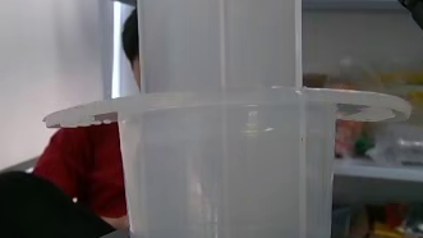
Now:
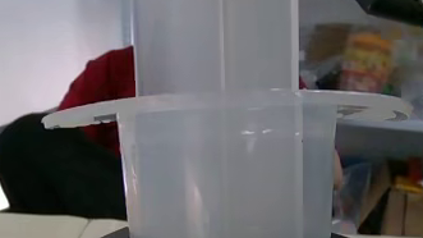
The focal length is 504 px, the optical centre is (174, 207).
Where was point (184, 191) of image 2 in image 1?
moved
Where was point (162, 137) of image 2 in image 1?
moved
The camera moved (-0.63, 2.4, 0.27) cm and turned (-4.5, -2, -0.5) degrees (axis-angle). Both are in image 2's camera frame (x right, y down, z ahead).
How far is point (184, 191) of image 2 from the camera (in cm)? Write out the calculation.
In image 1: it moved, so can't triangulate
Depth ≈ 8.2 cm
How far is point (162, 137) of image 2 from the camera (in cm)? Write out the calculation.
In image 1: it moved, so can't triangulate
Depth ≈ 8.2 cm
